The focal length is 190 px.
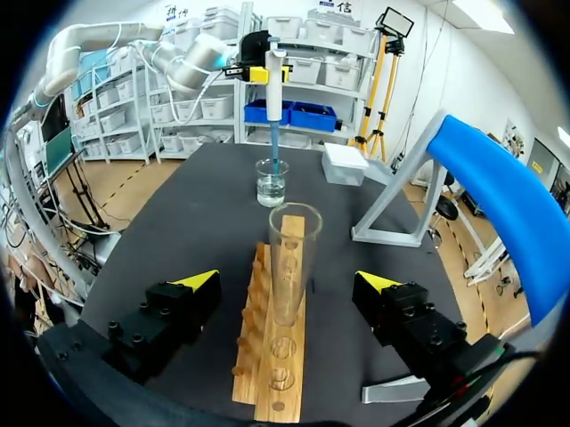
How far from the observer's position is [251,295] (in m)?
0.226

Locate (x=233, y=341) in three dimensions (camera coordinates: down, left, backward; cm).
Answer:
(17.1, 7.0, -18.7)

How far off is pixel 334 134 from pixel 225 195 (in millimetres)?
1494

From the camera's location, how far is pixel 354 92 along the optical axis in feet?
4.456

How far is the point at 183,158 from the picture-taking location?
2.086m

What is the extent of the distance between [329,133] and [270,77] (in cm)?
152.7

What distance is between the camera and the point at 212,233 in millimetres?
322

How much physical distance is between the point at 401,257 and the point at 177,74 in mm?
668

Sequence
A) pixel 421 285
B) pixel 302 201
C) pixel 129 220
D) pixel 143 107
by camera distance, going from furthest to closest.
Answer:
pixel 143 107 > pixel 129 220 > pixel 302 201 > pixel 421 285

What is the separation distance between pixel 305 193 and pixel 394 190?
22.0cm

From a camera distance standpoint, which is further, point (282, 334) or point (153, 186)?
point (153, 186)

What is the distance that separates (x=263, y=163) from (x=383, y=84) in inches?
84.75

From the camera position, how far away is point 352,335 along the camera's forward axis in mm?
201

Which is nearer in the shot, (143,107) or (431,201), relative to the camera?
(431,201)

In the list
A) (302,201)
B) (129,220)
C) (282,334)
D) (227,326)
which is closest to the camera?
(282,334)

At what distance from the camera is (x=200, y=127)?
193.8 centimetres

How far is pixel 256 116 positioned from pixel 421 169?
236.3cm

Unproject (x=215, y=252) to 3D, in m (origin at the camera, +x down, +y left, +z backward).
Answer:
(0.075, 0.122, -0.292)

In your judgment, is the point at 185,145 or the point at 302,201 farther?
the point at 185,145

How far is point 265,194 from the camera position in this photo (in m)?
0.371

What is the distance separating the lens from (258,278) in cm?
25.1

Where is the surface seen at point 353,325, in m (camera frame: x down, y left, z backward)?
(0.165, -0.090, -0.215)

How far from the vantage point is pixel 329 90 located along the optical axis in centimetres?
137.5
